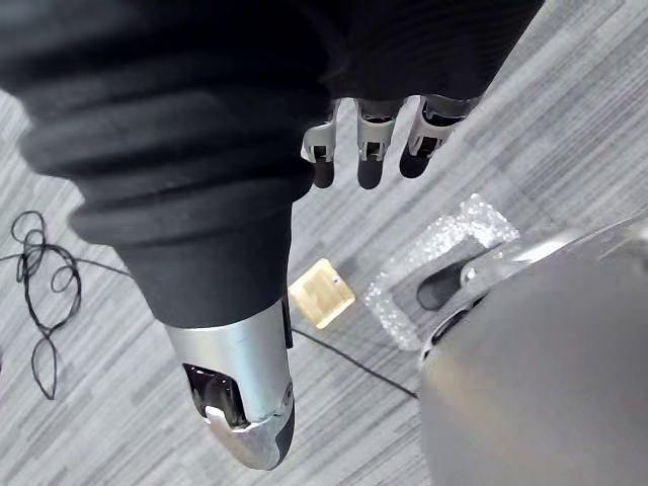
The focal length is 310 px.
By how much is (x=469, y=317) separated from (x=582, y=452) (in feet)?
0.333

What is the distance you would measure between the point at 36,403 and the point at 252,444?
4.064ft

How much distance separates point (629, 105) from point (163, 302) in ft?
2.504

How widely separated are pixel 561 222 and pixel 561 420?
55.8cm

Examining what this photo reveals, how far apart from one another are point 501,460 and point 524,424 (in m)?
0.015

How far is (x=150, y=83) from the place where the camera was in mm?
39

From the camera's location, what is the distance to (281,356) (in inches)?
2.91

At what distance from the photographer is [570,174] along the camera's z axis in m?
0.523

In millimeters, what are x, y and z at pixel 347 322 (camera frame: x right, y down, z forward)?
(64, 137, 612)

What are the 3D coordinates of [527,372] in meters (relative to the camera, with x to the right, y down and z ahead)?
(0.079, 0.044, 0.114)

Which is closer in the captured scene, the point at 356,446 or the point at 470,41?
the point at 470,41

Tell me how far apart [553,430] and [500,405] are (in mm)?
22

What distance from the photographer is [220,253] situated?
5.4 cm

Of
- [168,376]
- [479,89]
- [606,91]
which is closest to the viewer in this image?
[479,89]

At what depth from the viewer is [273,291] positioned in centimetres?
6.5

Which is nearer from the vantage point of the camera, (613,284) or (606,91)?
(613,284)

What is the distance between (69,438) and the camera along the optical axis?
845 millimetres

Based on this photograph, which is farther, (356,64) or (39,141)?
(356,64)

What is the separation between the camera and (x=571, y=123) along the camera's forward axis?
528 millimetres

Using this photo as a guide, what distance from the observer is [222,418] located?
0.070 meters

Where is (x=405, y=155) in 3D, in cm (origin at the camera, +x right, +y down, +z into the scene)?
(4.9, -5.4, 16.8)

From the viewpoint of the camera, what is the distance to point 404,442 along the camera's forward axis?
1.861 feet

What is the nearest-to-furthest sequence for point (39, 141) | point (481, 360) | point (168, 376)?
point (39, 141) < point (481, 360) < point (168, 376)
